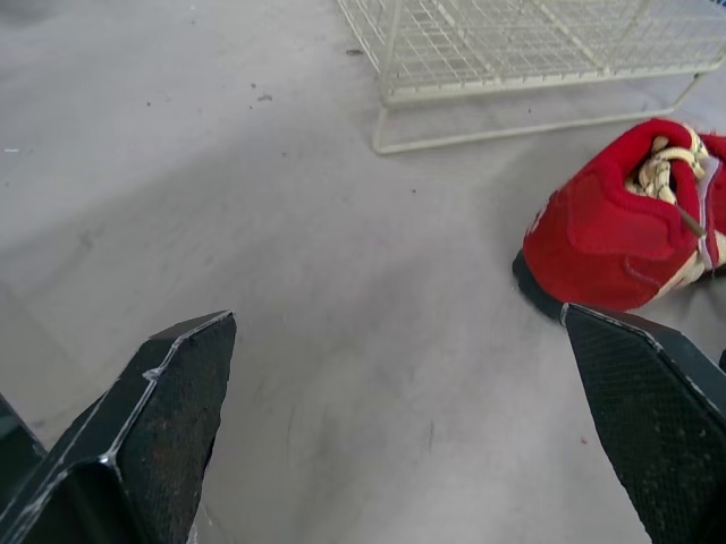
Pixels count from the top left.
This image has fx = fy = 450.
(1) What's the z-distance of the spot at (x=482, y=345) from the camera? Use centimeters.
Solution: ~17.5 cm
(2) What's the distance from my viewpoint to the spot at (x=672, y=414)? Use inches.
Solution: ~2.6 in
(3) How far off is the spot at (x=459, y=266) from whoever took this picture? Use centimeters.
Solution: ~19.4 cm
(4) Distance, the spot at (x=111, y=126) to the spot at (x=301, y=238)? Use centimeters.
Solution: ~11.2 cm
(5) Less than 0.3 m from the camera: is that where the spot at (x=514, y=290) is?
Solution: yep
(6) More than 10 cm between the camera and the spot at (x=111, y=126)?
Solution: yep
